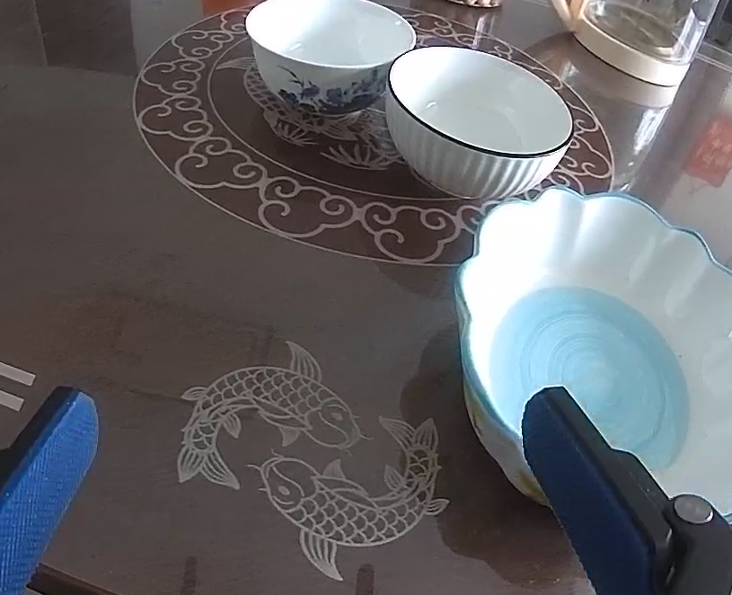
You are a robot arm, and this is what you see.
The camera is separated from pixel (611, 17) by 19.0 in.
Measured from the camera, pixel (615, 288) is 11.1 in away.
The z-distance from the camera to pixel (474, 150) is 10.3 in.
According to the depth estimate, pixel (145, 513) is 7.6 in from the camera.
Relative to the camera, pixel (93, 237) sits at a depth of 10.5 in.
